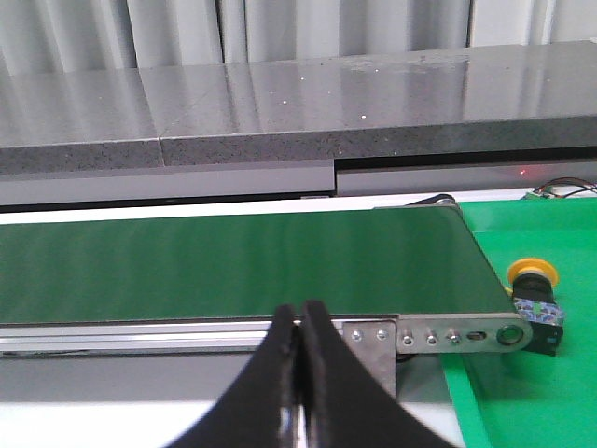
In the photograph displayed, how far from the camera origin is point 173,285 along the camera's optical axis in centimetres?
33.7

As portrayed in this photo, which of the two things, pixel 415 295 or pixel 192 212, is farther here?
pixel 192 212

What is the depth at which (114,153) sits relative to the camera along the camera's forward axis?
23.19 inches

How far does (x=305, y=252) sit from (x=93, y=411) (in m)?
0.19

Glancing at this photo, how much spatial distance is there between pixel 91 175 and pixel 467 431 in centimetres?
54.0

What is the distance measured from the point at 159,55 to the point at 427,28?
0.65 m

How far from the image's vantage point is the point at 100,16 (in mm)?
1089

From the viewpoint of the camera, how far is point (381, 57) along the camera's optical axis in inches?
40.36

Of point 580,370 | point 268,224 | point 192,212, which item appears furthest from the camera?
point 192,212

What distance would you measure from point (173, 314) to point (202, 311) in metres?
0.02

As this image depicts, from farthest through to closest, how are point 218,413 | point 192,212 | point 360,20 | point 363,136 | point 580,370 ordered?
1. point 360,20
2. point 192,212
3. point 363,136
4. point 580,370
5. point 218,413

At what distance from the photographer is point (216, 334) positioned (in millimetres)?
307

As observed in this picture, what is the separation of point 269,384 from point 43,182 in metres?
0.65

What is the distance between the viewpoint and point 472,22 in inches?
40.70

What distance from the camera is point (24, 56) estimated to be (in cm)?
114.6

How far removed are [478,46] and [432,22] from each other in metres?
0.12

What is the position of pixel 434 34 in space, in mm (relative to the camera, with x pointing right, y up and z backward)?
(324, 418, -1081)

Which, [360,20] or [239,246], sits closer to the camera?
[239,246]

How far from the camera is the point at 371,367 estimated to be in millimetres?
306

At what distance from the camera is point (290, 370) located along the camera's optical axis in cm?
8.3

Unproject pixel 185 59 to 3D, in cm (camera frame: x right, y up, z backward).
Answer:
(-26.9, 37.6, -112.8)

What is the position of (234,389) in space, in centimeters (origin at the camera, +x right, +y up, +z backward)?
(-1.0, -2.9, -7.7)

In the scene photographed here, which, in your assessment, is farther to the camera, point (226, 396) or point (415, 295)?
point (415, 295)
